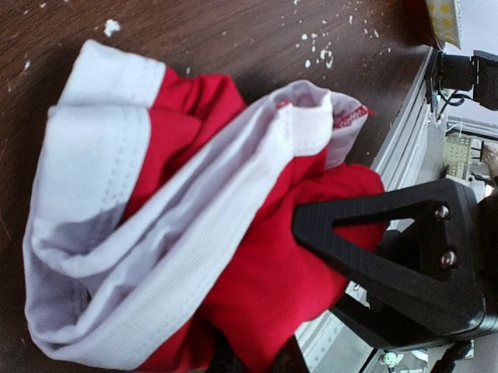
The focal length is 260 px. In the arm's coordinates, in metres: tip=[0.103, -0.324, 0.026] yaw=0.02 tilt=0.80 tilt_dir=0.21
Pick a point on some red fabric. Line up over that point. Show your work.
Red fabric: pixel (274, 287)
Going straight down, the gripper lands at: (224, 303)
Gap right in the image: about -0.006 m (as if seen from straight overhead; perspective puts the point's pixel right of the landing spot)
Gap up in the image: about 0.031 m
Image right, in the arm's axes = (cos(yaw), sin(yaw)) = (cos(0.02), sin(0.02)) = (1.000, 0.020)
Image up, in the arm's axes = (-sin(yaw), cos(yaw)) = (-0.020, 1.000)
Move = gap right * image right + gap up * image up = -0.006 * (1.000, 0.020) + 0.031 * (-0.020, 1.000) = (-0.007, 0.031) m
New position = tip + move = (0.103, -0.324) + (-0.007, 0.031) = (0.096, -0.293) m
Length of the move = sqrt((-0.007)^2 + 0.031^2) = 0.032 m
Lined up to begin with (within 0.02 m)? 0.032 >= 0.02, so no
